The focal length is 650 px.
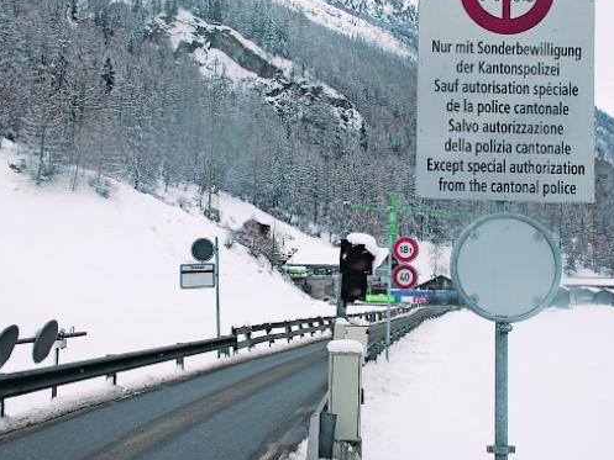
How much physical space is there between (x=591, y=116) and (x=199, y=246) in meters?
18.1

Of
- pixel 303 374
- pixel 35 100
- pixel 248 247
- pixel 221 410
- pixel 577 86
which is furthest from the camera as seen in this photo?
pixel 248 247

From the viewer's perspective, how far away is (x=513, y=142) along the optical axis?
3752 mm

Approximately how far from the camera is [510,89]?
3772 millimetres

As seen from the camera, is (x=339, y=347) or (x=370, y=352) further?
(x=370, y=352)

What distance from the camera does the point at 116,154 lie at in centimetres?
6606

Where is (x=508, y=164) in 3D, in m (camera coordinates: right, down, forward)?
(1.18, -0.38, 3.76)

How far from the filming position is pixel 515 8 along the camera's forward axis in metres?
3.77

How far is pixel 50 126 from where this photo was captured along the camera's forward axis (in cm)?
5514

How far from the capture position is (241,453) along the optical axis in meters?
8.54

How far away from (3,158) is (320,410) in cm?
5416

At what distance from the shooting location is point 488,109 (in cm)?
376

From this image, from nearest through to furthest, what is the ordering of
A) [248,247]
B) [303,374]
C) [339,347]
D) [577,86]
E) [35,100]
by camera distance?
[577,86] < [339,347] < [303,374] < [35,100] < [248,247]

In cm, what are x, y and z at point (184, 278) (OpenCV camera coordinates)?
(-402, 159, 2140)

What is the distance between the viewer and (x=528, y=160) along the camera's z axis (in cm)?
375

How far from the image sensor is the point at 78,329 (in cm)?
3069

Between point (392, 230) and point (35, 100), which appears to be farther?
point (35, 100)

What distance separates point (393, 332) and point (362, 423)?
16.7m

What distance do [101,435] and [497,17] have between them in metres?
8.08

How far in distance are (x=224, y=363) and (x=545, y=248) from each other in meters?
18.3

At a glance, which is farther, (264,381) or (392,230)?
(392,230)

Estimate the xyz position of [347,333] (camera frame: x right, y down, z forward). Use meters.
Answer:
(0.77, 1.96, 12.27)

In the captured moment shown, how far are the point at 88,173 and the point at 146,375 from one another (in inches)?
1872
